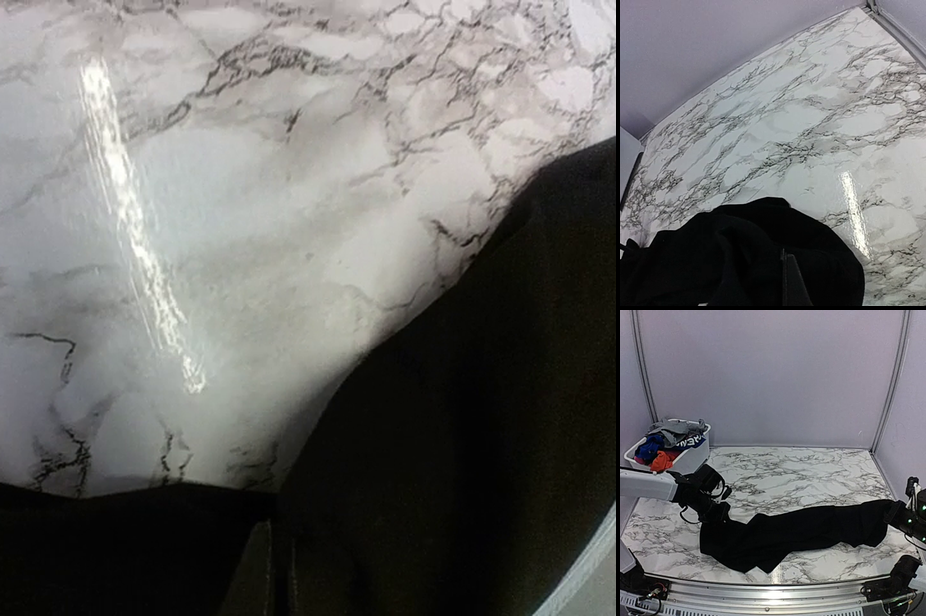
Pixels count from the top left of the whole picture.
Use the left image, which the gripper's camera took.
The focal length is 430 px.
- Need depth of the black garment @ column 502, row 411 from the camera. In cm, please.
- The distance between the lens and the black garment @ column 502, row 411 is 11.7 centimetres.
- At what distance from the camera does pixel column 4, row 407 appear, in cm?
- Along the camera's viewing axis, pixel column 4, row 407 is 8.6 centimetres out.
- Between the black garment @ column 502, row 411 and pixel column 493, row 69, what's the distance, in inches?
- Measured point to point, the black garment @ column 502, row 411 and pixel column 493, row 69 are 5.3 inches apart.
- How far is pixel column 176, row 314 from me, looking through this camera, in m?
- In camera coordinates, pixel column 176, row 314 has a depth of 0.105 metres.
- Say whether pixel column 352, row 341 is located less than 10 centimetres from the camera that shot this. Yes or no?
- no
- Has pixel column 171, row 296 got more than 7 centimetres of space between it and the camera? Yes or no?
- yes
